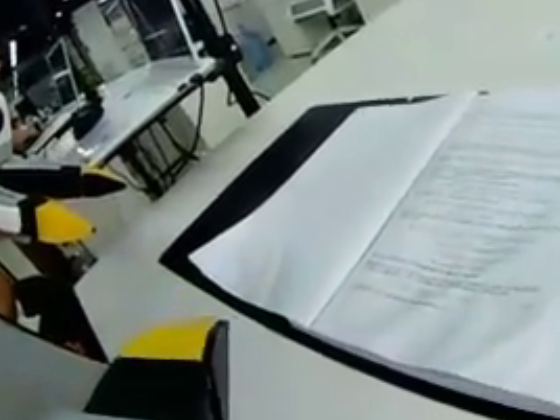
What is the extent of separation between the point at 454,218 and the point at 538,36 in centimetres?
33.8

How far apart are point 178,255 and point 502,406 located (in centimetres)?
39.3

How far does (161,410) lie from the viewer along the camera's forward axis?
0.358 ft

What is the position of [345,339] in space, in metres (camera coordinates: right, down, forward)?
(0.039, 0.084, 0.276)

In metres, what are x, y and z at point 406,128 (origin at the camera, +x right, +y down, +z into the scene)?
(0.132, -0.085, 0.444)

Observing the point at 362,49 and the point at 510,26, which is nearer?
the point at 510,26

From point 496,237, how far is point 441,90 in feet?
0.883

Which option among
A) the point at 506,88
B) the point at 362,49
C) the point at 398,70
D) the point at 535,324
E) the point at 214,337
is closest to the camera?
the point at 214,337

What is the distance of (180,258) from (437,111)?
330 millimetres

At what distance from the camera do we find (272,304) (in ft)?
1.150

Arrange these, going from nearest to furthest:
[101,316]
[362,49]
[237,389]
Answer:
[237,389] → [101,316] → [362,49]

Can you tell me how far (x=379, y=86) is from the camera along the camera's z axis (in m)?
0.587

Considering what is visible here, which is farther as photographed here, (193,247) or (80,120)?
(80,120)

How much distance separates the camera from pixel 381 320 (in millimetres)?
271

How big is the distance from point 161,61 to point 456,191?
2.132 ft

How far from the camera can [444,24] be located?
0.659 m

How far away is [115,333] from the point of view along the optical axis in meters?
0.455

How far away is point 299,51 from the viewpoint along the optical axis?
365.5 centimetres

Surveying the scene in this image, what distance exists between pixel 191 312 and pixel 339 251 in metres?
0.161

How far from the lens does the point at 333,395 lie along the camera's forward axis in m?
0.259

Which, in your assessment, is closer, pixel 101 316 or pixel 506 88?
pixel 506 88

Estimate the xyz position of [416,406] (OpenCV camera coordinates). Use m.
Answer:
(0.068, 0.112, 0.222)

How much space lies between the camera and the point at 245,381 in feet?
1.008
